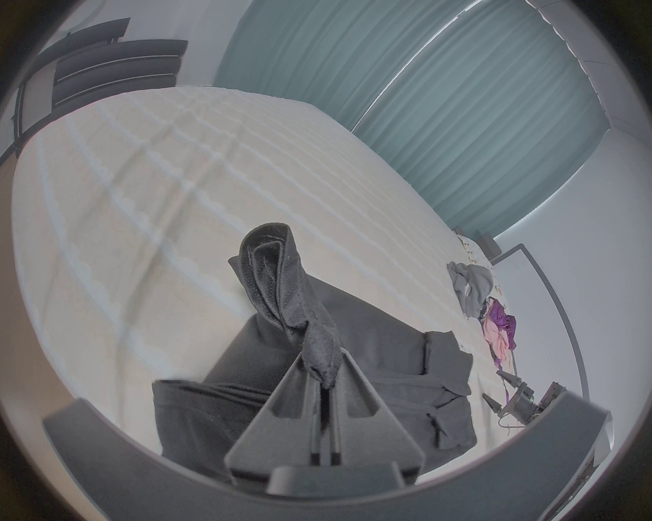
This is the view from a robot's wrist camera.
<question>Is the point at <194, 168> more remote from the camera than the point at <272, 336>? True or false?</question>
<answer>True</answer>
<question>Please compute the straight-line distance between the point at <378, 374> and the point at <272, 336>. Reply in plain English.</question>
<answer>The distance separating the point at <378, 374> and the point at <272, 336> is roughly 131 millimetres.</answer>
<question>Camera-to-point at <426, 253> range? Reply in plain English.</question>
<answer>The estimated depth of the point at <426, 253> from the camera is 501 millimetres.</answer>
<question>Tell me the distance from the viewpoint to the point at <287, 121>. Reply in plain English.</question>
<answer>In this image, the depth of the point at <287, 121> is roughly 477 millimetres.</answer>
<question>Give me the depth of the point at <450, 147>. Reply in plain English.</question>
<answer>The camera's distance to the point at <450, 147> comes out to 1065 millimetres.</answer>
<question>Order the point at <367, 126> and the point at <378, 374> by distance to the camera: which is closest? Reply in plain English.</question>
<answer>Of the point at <367, 126> and the point at <378, 374>, nearest the camera position is the point at <378, 374>.</answer>
<question>Any idea how far the point at <194, 168> is from the point at <450, 147>? Reply in plain English.</question>
<answer>The estimated distance from the point at <450, 147> to the point at <194, 168> is 1659 millimetres.</answer>
